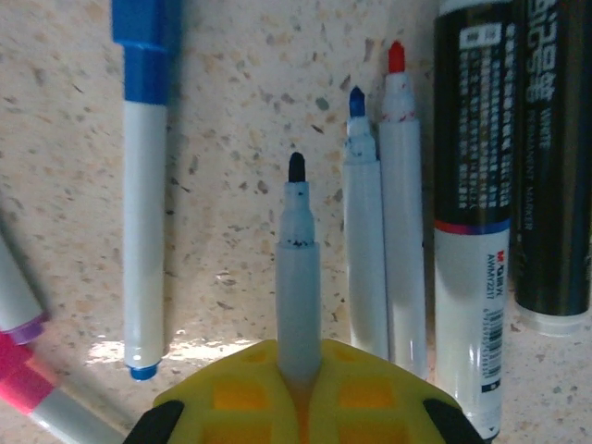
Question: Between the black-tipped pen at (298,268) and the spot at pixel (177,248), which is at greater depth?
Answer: The spot at pixel (177,248)

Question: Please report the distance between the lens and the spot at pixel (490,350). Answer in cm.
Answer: 8.5 centimeters

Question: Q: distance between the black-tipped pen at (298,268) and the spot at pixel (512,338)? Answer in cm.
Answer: 7.3 centimeters

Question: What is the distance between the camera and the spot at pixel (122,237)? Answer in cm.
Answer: 9.5 centimeters

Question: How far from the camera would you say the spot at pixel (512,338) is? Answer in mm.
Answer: 101 millimeters

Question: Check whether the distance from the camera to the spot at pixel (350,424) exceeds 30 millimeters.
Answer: Yes

